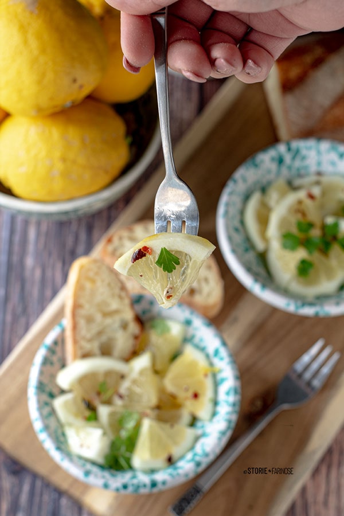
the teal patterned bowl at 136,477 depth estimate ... 531mm
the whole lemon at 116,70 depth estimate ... 540mm
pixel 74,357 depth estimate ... 553mm
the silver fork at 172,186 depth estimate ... 458mm
